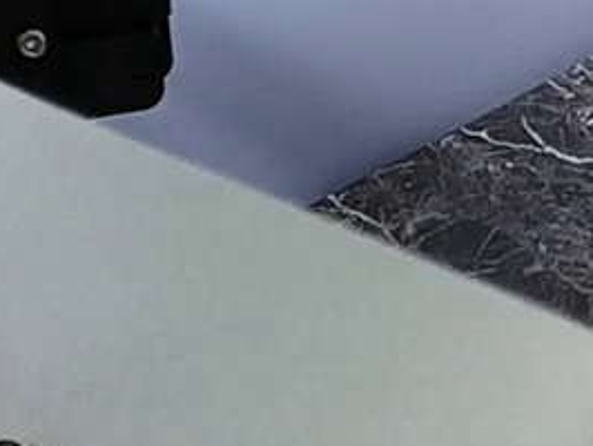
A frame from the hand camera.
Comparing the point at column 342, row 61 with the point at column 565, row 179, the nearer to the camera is the point at column 565, row 179.
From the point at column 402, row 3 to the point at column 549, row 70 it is 8.4in.
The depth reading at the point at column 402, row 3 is 31.5in.
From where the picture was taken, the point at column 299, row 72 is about 31.5in away.
